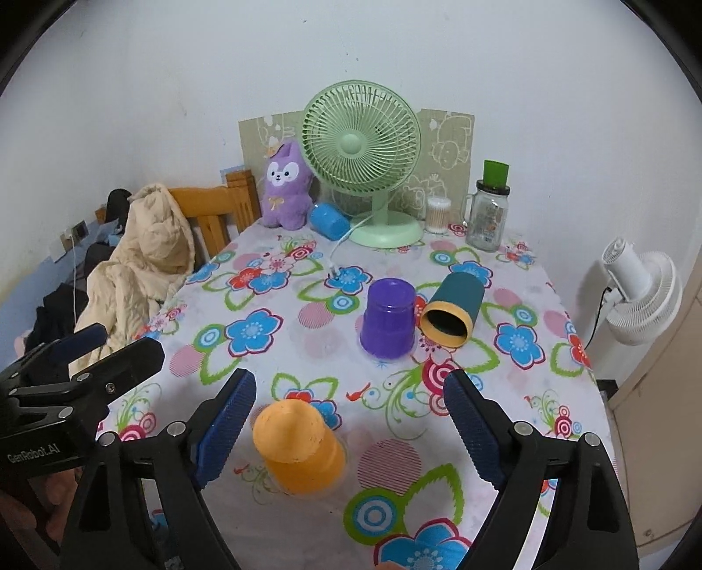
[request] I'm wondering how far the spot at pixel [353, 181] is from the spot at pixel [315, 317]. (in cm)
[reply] 24.4 cm
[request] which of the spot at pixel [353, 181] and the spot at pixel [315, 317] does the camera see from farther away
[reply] The spot at pixel [353, 181]
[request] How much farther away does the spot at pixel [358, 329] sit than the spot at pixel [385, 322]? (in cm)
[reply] 7.6 cm
